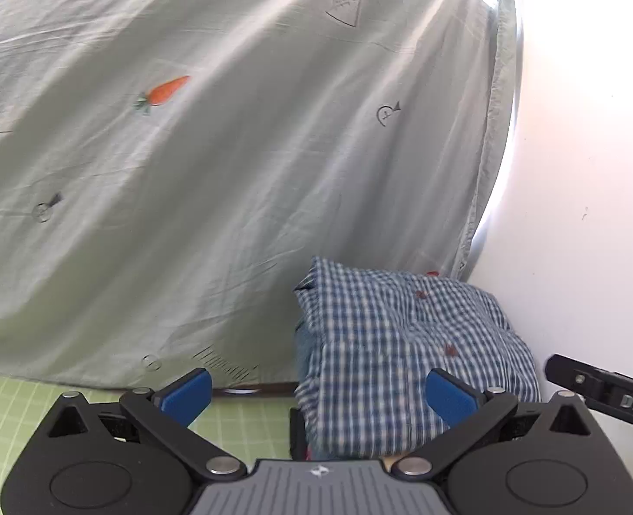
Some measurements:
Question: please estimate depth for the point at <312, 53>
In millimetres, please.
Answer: 368 mm

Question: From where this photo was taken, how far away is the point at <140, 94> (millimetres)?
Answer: 347 mm

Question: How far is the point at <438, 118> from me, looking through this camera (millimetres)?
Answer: 430 mm

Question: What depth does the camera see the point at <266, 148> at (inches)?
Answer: 15.9 in

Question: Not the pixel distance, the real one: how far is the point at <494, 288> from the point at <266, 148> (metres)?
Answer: 0.401 m

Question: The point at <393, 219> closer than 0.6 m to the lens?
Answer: yes

